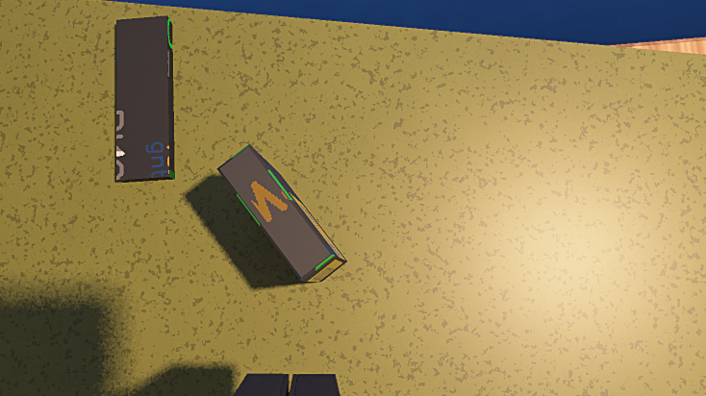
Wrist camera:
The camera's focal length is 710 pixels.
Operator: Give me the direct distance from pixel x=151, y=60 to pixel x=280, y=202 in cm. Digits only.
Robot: 10.7
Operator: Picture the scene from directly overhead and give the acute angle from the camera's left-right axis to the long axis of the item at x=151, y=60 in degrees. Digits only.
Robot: 87
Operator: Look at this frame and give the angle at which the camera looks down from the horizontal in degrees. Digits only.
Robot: 83
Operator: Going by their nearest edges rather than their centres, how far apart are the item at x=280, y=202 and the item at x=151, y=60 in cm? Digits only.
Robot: 3.4
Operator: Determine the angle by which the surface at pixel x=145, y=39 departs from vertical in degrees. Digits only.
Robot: 90
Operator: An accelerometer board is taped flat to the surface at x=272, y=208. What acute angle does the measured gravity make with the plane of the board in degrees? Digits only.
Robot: 90
